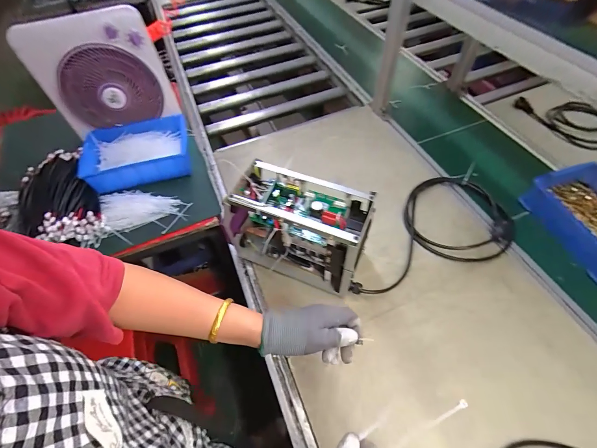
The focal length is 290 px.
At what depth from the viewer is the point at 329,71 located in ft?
4.146

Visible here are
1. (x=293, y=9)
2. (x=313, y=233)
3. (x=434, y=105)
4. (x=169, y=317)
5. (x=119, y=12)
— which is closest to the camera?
(x=169, y=317)

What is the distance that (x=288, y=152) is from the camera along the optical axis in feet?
3.052

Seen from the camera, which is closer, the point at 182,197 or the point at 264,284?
the point at 264,284

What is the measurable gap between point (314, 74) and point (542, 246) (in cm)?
103.6

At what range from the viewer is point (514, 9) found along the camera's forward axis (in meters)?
0.592

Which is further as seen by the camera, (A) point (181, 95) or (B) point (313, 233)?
(A) point (181, 95)

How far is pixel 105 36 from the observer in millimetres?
748

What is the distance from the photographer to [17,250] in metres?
0.254

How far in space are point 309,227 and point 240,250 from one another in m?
0.293

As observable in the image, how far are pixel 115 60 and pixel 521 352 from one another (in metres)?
1.230

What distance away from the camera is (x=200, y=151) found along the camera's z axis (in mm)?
964

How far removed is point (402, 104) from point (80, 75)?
1.027 metres

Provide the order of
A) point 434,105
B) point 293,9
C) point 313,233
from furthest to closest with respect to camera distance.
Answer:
1. point 293,9
2. point 434,105
3. point 313,233

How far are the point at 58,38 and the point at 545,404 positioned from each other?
1361 mm

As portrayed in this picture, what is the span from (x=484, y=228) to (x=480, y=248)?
67 mm

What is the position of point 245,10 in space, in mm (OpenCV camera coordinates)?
(-333, -1338, 1801)

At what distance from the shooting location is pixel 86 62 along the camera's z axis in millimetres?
791

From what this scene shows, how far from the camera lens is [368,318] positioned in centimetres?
64.7

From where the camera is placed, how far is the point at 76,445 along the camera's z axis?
215 millimetres

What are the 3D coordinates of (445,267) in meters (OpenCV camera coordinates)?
(0.355, 0.105, 0.689)

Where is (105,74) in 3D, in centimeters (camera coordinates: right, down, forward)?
(-55.2, -42.7, 82.6)

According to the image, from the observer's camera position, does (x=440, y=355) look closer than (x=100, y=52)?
Yes
